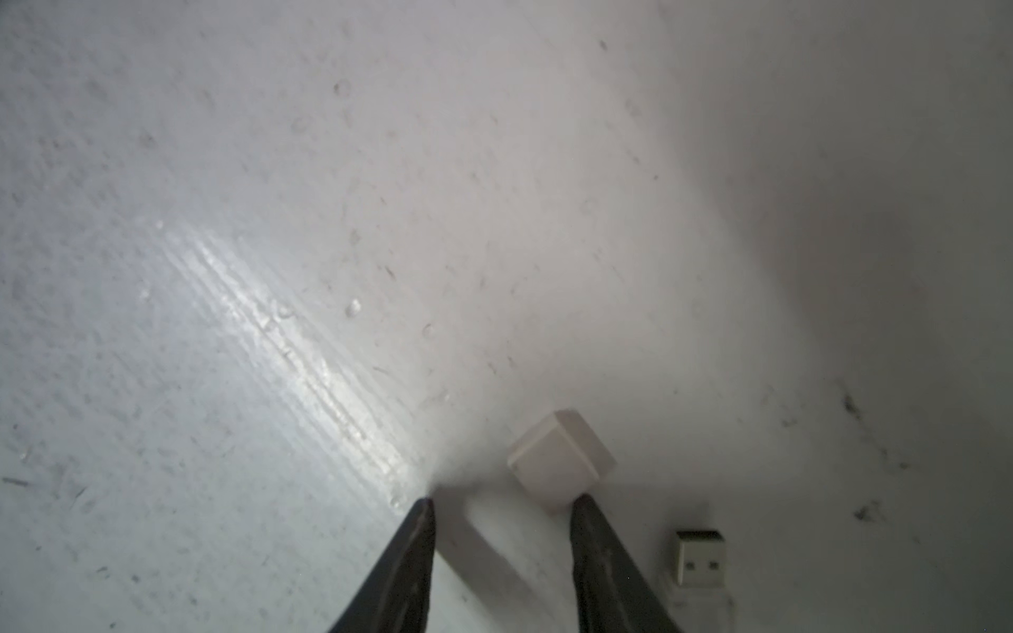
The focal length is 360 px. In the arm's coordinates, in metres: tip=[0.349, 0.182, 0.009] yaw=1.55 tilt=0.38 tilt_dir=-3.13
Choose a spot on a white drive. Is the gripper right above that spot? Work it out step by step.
White drive: pixel (700, 555)
Spot straight below the gripper: (505, 512)
Offset right in the image ~ 0.051 m
Offset up in the image ~ -0.008 m
Image right, in the arm's axes = (cos(yaw), sin(yaw)) = (cos(1.55), sin(1.55)) = (0.021, 1.000)
Image up, in the arm's axes = (-sin(yaw), cos(yaw)) = (-1.000, 0.021)
Move = offset right * image right + offset up * image up = 0.051 * (0.021, 1.000) + (-0.008) * (-1.000, 0.021) = (0.009, 0.051) m
Goal = tip + move = (0.349, 0.182) + (0.009, 0.051) = (0.358, 0.233) m
Length of the move = sqrt(0.009**2 + 0.051**2) = 0.052 m
Lined up (within 0.02 m)? 0.052 >= 0.02, so no
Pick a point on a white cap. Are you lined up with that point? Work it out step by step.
White cap: pixel (559, 461)
Spot straight below the gripper: (505, 512)
Offset right in the image ~ 0.014 m
Offset up in the image ~ 0.015 m
Image right, in the arm's axes = (cos(yaw), sin(yaw)) = (cos(1.55), sin(1.55)) = (0.021, 1.000)
Image up, in the arm's axes = (-sin(yaw), cos(yaw)) = (-1.000, 0.021)
Move = offset right * image right + offset up * image up = 0.014 * (0.021, 1.000) + 0.015 * (-1.000, 0.021) = (-0.015, 0.014) m
Goal = tip + move = (0.349, 0.182) + (-0.015, 0.014) = (0.334, 0.196) m
Length of the move = sqrt((-0.015)**2 + 0.014**2) = 0.021 m
Lined up (within 0.02 m)? 0.021 >= 0.02, so no
